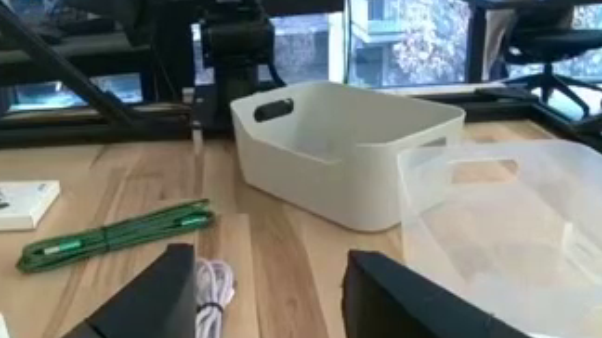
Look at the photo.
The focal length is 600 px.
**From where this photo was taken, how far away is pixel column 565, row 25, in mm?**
approximately 3572 mm

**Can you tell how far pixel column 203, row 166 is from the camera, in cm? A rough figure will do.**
approximately 66 cm

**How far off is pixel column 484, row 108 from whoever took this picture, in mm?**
approximately 807 mm

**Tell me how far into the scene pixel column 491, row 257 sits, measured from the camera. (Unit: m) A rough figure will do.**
approximately 0.47 m

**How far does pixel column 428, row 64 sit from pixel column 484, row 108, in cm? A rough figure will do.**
approximately 313 cm

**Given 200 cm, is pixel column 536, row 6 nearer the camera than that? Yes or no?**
no

